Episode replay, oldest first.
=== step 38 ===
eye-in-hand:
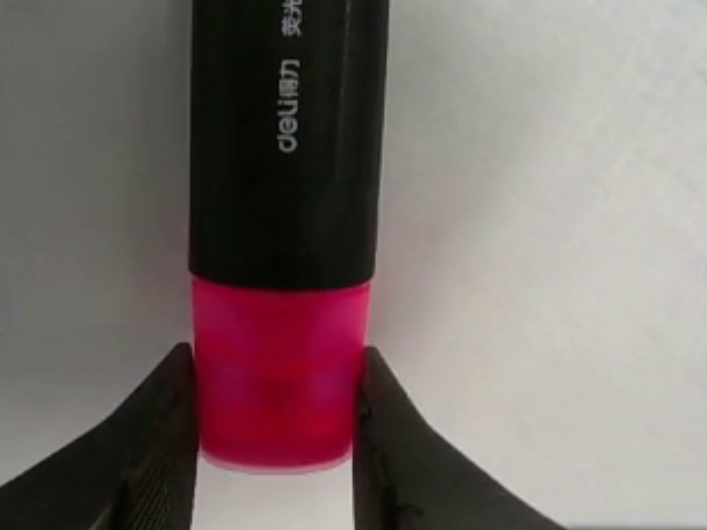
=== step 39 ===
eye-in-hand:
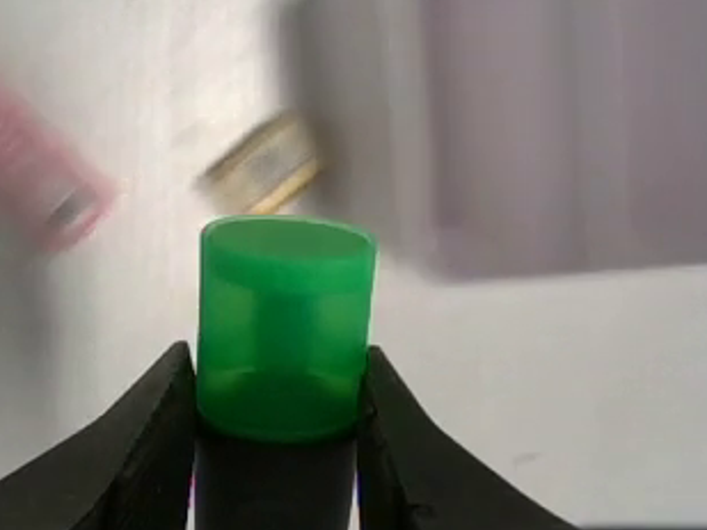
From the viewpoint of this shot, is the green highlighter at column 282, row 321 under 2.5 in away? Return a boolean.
False
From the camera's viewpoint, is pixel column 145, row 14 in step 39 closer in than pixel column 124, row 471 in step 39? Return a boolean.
False
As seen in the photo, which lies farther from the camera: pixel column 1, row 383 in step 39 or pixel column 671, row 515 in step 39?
Pixel column 671, row 515 in step 39.
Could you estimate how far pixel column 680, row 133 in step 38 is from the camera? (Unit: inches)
Approximately 5.8 in.
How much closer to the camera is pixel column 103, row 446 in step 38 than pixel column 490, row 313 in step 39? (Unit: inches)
9.8 in.
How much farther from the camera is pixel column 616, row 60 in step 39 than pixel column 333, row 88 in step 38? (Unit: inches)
5.7 in.
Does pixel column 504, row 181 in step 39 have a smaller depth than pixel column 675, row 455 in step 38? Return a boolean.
False
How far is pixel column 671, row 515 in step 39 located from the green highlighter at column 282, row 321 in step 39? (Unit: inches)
Approximately 13.0 in.
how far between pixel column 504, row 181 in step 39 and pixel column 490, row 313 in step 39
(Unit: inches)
Approximately 3.0 in.
